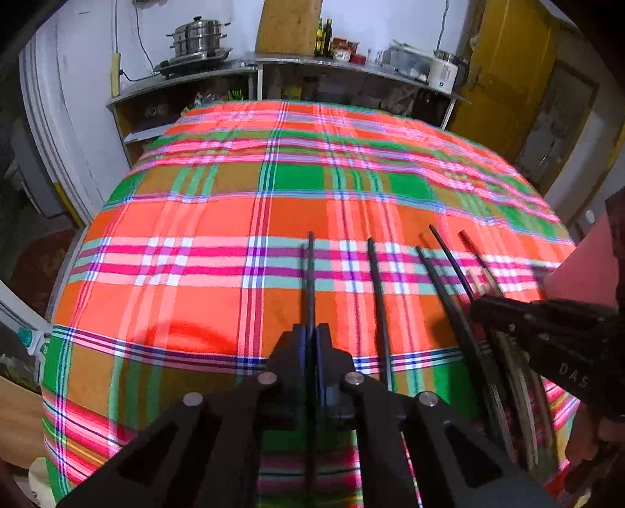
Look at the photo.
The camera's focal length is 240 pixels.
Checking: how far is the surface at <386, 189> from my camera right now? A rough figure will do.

21 centimetres

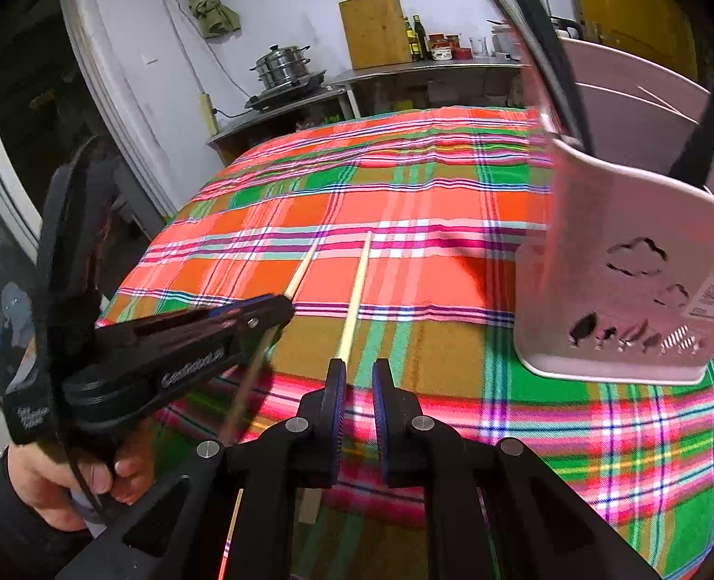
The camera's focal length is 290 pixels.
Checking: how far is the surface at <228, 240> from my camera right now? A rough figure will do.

28 centimetres

